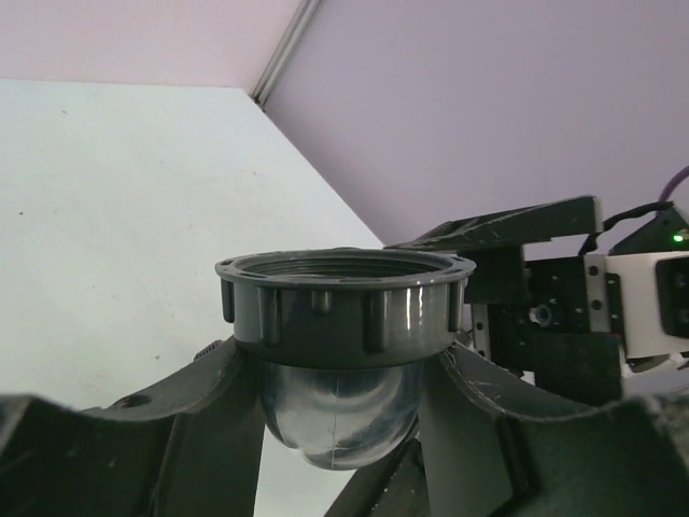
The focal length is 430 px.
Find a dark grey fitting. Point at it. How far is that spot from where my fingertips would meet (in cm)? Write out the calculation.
Where the fingertips would meet: at (342, 311), depth ≈ 14.9 cm
Dark grey fitting: at (342, 307), depth ≈ 8.8 cm
Forward = object depth − fingertip depth = 8.8 − 14.9 = -6.1 cm
Right of the fingertips ≈ 0.1 cm
Down from the fingertips ≈ -0.8 cm
Distance = √(forward² + right² + down²) = √((-6.1)² + 0.1² + (-0.8)²) = 6.2 cm
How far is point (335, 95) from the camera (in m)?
0.88
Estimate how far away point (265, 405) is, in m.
0.11
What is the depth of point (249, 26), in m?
0.80
